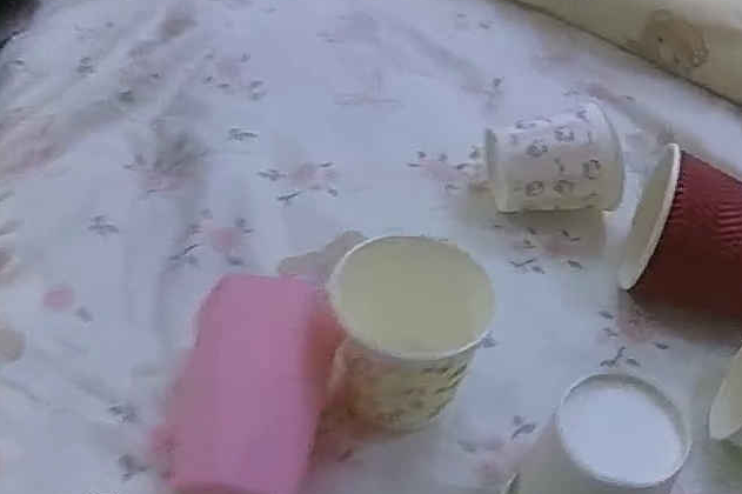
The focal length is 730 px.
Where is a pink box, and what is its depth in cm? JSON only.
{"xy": [249, 407], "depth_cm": 27.9}
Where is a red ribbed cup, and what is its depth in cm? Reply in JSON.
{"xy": [737, 254], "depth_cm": 35.2}
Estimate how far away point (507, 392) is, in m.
0.352
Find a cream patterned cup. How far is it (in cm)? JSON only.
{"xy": [408, 342], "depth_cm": 28.8}
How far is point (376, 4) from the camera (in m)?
0.596
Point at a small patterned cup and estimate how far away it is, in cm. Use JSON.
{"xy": [555, 160], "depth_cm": 40.5}
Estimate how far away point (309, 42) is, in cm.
54.1
